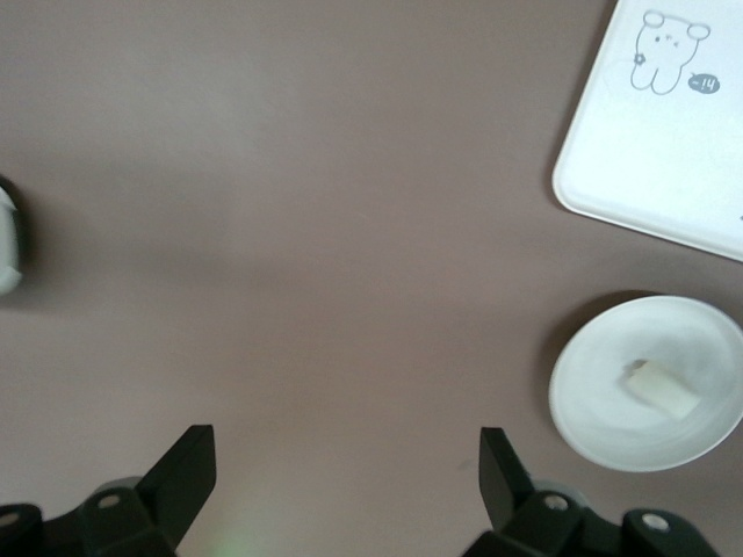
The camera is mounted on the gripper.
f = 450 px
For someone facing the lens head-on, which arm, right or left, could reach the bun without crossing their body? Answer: left
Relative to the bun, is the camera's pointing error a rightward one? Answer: no
